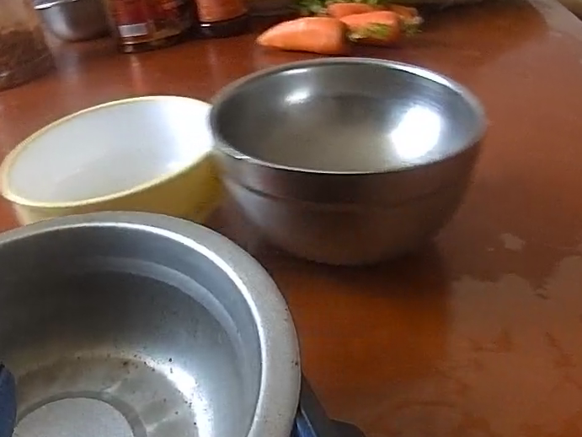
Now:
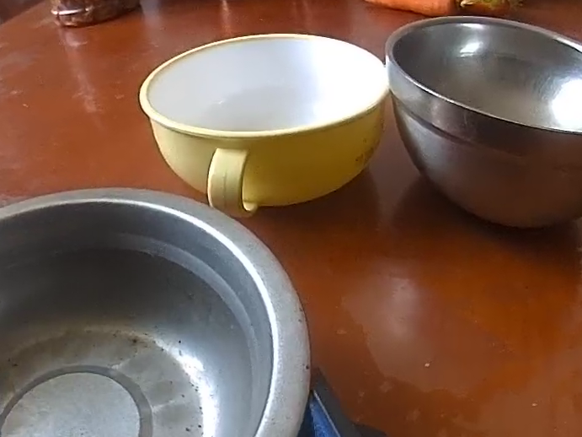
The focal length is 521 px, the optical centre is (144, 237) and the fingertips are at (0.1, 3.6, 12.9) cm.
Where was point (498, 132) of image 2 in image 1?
[315, 185]
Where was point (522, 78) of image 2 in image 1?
[361, 115]
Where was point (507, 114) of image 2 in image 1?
[327, 164]
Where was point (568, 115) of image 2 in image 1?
[408, 145]
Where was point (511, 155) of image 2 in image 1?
[332, 204]
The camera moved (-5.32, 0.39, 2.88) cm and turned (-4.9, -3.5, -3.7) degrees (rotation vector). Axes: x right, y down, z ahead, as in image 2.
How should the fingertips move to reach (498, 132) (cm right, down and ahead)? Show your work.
In image 1: (315, 185)
Lens distortion: too large to triangulate
Depth ≈ 13.9 cm
Right of the camera ≈ 11.6 cm
Down from the camera ≈ -3.4 cm
Offset = (right, down, depth) - fingertips = (11.6, -3.4, 13.9) - (0.1, 3.6, 12.9) = (11.5, -7.0, 1.0) cm
Is that point where the fingertips would close? no
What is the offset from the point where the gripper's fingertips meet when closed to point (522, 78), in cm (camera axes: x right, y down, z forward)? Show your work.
In image 1: (361, 115)
Lens distortion: too large to triangulate
Depth ≈ 18.8 cm
Right of the camera ≈ 17.8 cm
Down from the camera ≈ -7.4 cm
Offset = (right, down, depth) - fingertips = (17.8, -7.4, 18.8) - (0.1, 3.6, 12.9) = (17.7, -11.0, 5.9) cm
Is that point where the fingertips would close? no
